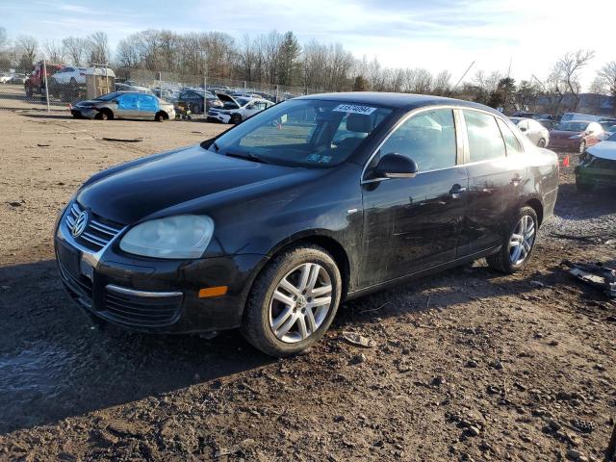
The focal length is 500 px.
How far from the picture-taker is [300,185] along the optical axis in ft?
10.6

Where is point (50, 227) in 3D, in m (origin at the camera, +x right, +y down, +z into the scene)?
(-2.92, -0.04, 5.65)

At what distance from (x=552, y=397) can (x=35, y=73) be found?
3533 centimetres

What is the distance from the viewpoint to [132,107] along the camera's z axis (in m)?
23.0

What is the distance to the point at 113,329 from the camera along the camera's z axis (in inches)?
136

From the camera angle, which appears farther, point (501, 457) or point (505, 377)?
point (505, 377)

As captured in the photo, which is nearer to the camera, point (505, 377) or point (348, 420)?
point (348, 420)

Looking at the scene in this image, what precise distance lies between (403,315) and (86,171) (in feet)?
23.5

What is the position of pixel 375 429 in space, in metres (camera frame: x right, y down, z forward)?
(0.36, 1.06, 2.65)

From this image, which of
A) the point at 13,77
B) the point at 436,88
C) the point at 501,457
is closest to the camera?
the point at 501,457

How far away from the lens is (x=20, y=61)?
59875 mm

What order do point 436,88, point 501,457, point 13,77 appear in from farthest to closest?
1. point 13,77
2. point 436,88
3. point 501,457

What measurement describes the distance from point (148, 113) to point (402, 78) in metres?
42.9

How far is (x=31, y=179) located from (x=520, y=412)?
26.3 ft

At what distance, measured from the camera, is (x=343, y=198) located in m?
3.34

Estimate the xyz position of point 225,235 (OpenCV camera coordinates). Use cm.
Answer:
(-47, 2, 287)

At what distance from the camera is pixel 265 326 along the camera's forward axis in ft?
10.1

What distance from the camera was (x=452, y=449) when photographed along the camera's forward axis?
2.54 meters

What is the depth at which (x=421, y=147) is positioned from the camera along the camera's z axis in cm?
398

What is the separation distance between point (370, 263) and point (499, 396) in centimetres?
118

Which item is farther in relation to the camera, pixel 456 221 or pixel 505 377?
pixel 456 221

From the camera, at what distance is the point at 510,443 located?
262 cm

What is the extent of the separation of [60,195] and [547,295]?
6.40 metres
